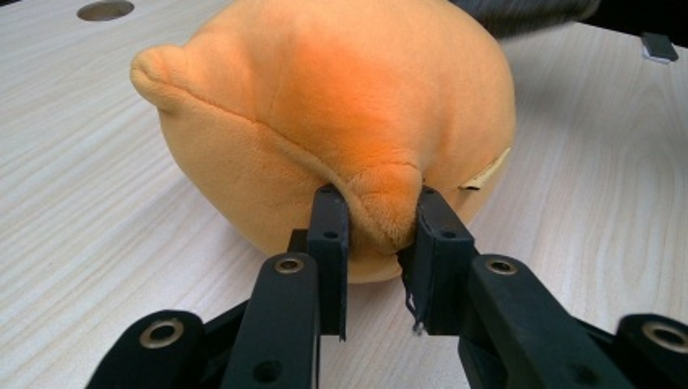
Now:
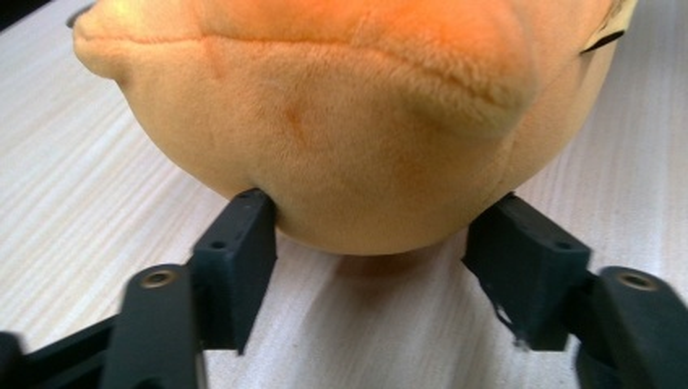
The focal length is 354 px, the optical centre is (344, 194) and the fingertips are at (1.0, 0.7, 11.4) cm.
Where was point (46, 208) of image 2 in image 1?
[38, 182]
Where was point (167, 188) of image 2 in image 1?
[155, 186]
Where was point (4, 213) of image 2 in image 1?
out of view
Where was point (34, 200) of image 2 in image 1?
[27, 172]
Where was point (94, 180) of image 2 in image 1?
[88, 166]
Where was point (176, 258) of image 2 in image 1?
[154, 249]
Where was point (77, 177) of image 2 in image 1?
[72, 160]
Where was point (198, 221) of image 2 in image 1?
[180, 219]
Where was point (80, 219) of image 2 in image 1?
[70, 198]
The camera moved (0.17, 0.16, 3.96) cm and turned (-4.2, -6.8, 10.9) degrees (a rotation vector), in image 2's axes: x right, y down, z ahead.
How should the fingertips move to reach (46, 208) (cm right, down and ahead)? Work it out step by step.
In image 1: (38, 182)
Lens distortion: small
Corrected for the turn = (38, 182) rotated by (4.2, 6.8, -10.9) degrees = (105, 208)
Parallax in x = 105 − 46 = 59 px
Pixels from centre = 105 − 344 = -239 px
Depth = (focal length × move right − pixels from centre × move ahead) ÷ parallax = (354 × 0.17 − (-239) × 3.96) ÷ 59 = (60.18 − (-946.44)) ÷ 59 = 1006.62 ÷ 59 = 17.1 cm
Right of the camera ≈ -14.6 cm
Down from the camera ≈ 0.7 cm
From the fingertips = (right, down, depth) − fingertips = (-14.6, 0.7, 17.1) − (1.0, 0.7, 11.4) = (-15.6, 0.0, 5.7) cm
If I closed now, would that point be between the fingertips? no
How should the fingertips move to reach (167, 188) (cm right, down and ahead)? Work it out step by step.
In image 1: (155, 186)
Lens distortion: small
Corrected for the turn = (155, 186) rotated by (4.2, 6.8, -10.9) degrees = (205, 191)
Parallax in x = 205 − 167 = 38 px
Pixels from centre = 205 − 344 = -139 px
Depth = (focal length × move right − pixels from centre × move ahead) ÷ parallax = (354 × 0.17 − (-139) × 3.96) ÷ 38 = (60.18 − (-550.44)) ÷ 38 = 610.62 ÷ 38 = 16.1 cm
Right of the camera = (x − centre x) × depth ÷ focal length = (167 − 344) × 16.1 ÷ 354 = -8.1 cm
Down from the camera = (y − centre y) × depth ÷ focal length = (188 − 194) × 16.1 ÷ 354 = -0.3 cm
From the fingertips = (right, down, depth) − fingertips = (-8.1, -0.3, 16.1) − (1.0, 0.7, 11.4) = (-9.1, -1.0, 4.7) cm
If I closed now, would that point be between the fingertips? no
